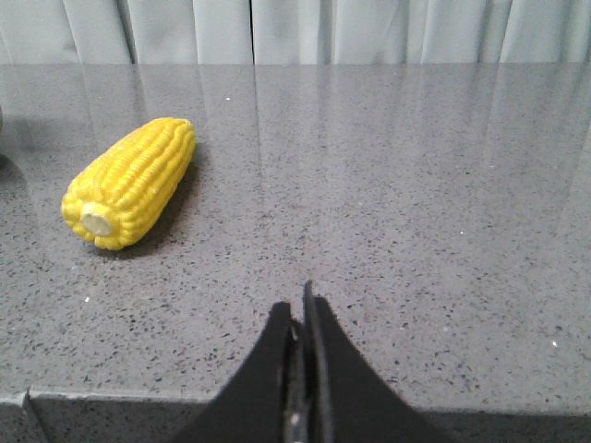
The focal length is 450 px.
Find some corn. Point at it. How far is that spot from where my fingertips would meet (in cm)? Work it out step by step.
Where the fingertips would meet: at (304, 335), depth ≈ 11.7 cm
Corn: at (129, 182), depth ≈ 26.3 cm
Forward = object depth − fingertip depth = 26.3 − 11.7 = 14.6 cm
Right of the fingertips ≈ -9.7 cm
Down from the fingertips ≈ -4.8 cm
Distance = √(forward² + right² + down²) = √(14.6² + (-9.7)² + (-4.8)²) = 18.2 cm
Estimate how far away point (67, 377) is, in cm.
19.6
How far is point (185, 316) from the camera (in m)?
0.228
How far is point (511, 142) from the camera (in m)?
0.431
